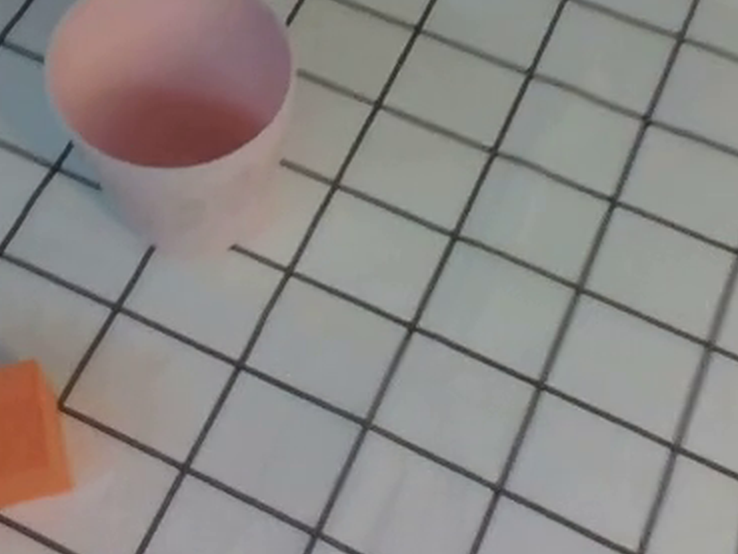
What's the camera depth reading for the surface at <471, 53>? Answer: About 468mm.
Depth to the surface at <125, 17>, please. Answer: About 402mm.
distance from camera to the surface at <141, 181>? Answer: About 368mm.
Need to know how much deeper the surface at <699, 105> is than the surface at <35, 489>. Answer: About 81mm.
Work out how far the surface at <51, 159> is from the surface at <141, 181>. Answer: About 86mm.
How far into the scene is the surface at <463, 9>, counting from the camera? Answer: About 472mm.
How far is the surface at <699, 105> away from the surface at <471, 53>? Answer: About 88mm.
